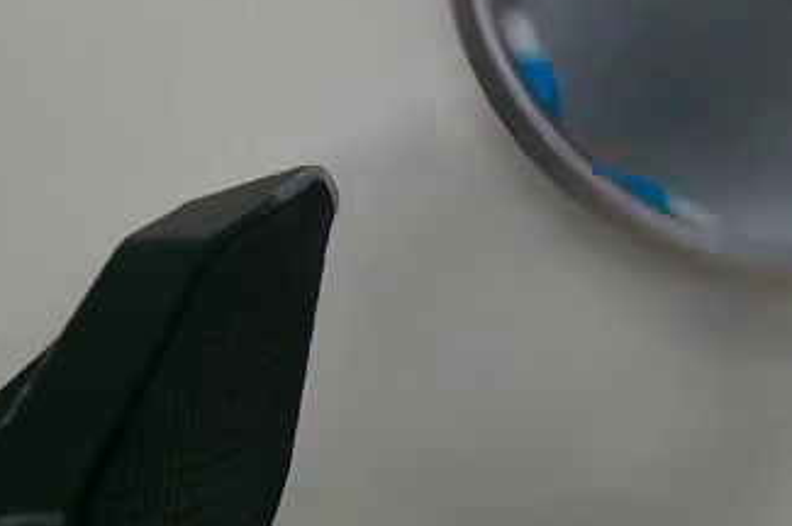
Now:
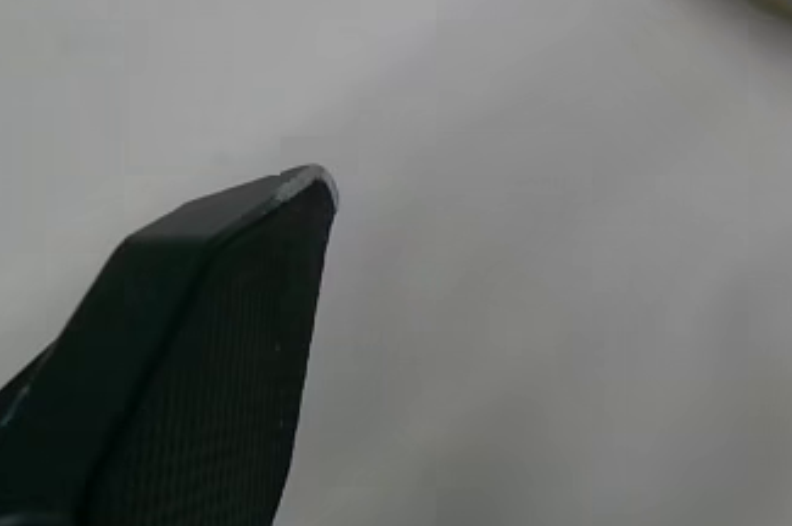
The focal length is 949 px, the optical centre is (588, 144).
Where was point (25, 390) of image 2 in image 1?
on the gripper
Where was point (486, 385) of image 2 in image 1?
out of view
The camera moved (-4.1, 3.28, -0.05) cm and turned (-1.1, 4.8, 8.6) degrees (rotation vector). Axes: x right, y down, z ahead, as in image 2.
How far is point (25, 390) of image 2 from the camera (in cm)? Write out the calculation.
Same point in image 1: it moves with the camera, so can't triangulate
Depth by eye ≈ 6.0 cm
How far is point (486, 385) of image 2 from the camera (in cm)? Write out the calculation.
Same point in image 1: out of view, so can't triangulate
Depth by eye ≈ 14.2 cm
